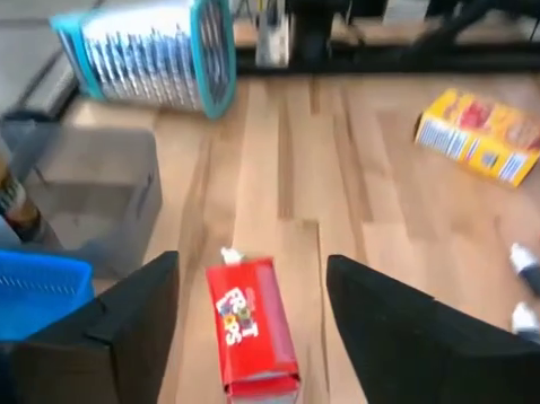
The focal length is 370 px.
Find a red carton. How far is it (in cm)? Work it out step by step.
Location: (259, 365)
Endpoints: (218, 339), (289, 328)
Apparent span = sqrt((289 - 218)^2 + (339 - 328)^2) = 72 px
Real span: about 3.7 cm
Depth = focal length * real span / apparent span = 370 * 3.7 / 72 = 19.0 cm
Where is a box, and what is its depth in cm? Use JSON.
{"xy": [487, 134], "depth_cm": 39.0}
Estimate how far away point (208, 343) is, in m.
0.311
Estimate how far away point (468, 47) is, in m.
0.546
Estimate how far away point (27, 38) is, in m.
2.648
